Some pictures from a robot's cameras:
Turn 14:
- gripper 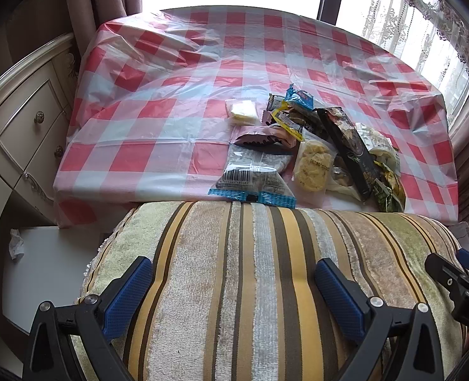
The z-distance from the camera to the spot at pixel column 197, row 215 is 0.150m.
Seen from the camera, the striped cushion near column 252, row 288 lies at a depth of 0.097m.
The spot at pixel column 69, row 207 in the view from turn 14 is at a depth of 0.222m.
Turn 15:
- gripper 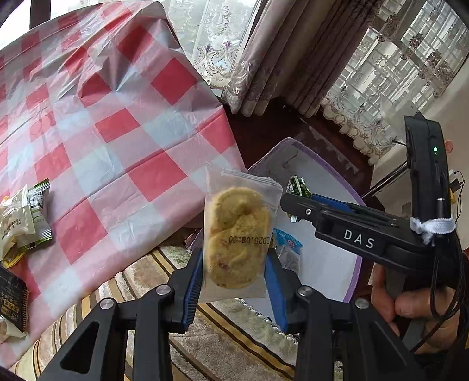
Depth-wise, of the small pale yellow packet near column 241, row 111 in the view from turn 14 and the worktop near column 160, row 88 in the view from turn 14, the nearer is the small pale yellow packet.
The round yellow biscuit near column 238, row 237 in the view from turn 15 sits 0.104m from the camera.
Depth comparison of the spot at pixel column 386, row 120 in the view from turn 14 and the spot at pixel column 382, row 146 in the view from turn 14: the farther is the spot at pixel column 386, row 120 in the view from turn 14.
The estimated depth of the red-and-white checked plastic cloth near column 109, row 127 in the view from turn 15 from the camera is 0.228m.
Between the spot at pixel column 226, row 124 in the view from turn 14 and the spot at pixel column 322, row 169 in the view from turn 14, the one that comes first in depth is the spot at pixel column 322, row 169 in the view from turn 14.
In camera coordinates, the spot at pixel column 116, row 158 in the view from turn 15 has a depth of 0.208m.
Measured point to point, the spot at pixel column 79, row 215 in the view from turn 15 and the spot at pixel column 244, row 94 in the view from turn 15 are 1.102m apart.
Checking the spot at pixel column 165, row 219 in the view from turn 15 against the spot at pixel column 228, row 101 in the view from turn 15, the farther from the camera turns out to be the spot at pixel column 228, row 101 in the view from turn 15.
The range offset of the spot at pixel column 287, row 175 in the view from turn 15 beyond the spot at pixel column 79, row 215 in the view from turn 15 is 0.282m.
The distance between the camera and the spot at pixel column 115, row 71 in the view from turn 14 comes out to 0.288m.
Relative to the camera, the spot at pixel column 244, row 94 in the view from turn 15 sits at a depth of 1.062m.
